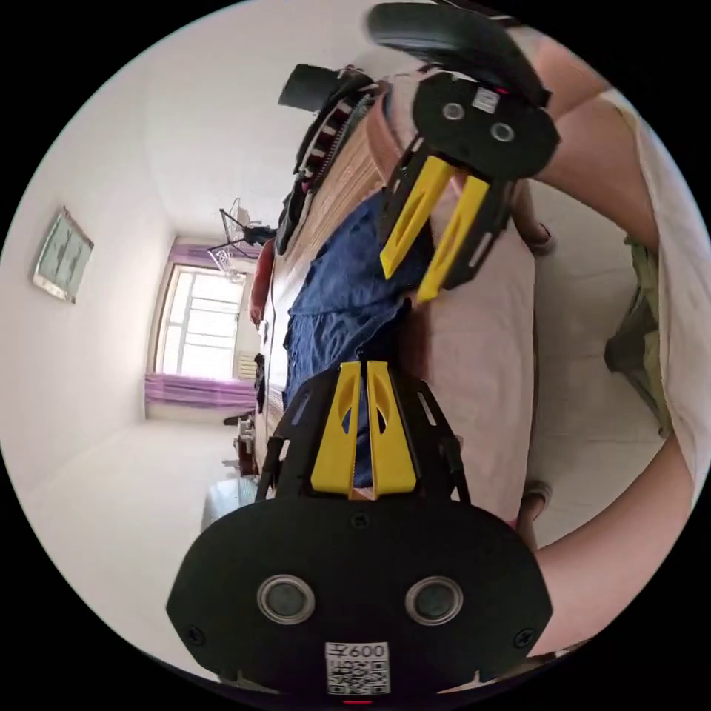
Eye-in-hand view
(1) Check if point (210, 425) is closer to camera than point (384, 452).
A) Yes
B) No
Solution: B
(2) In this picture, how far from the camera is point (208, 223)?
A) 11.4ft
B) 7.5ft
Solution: A
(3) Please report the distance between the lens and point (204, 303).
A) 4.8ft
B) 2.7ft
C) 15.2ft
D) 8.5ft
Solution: C
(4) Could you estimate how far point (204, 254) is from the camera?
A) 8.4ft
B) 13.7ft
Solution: B
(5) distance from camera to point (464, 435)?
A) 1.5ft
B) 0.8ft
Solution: B
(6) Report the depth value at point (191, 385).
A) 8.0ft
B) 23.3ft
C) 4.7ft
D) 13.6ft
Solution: D
